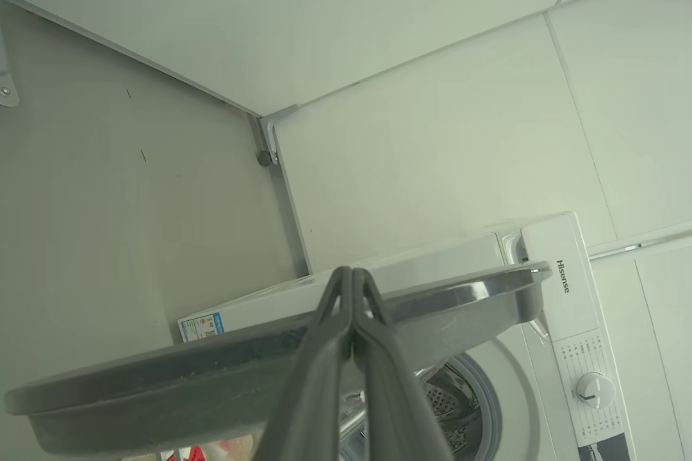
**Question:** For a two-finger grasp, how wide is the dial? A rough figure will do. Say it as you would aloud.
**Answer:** six centimetres

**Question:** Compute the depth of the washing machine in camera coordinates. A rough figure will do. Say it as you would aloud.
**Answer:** fifty-one centimetres

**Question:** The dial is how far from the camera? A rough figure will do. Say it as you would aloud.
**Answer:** forty-six centimetres

